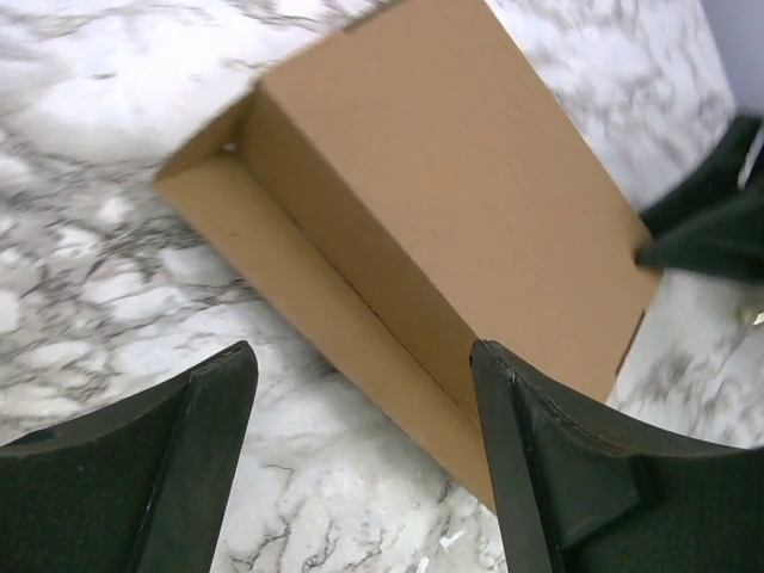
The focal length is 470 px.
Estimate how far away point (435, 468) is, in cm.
28.6
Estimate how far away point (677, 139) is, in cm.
52.6
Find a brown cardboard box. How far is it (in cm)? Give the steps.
Position in the image: (407, 193)
Edge pixels: (289, 62), (605, 396)
Size in the image = √((605 − 289)² + (396 − 62)²) = 460 px
Actual size ≈ 25.4 cm
Depth = focal length × actual size ÷ size in the image = 470 × 25.4 ÷ 460 = 26.0 cm
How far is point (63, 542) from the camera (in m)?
0.063
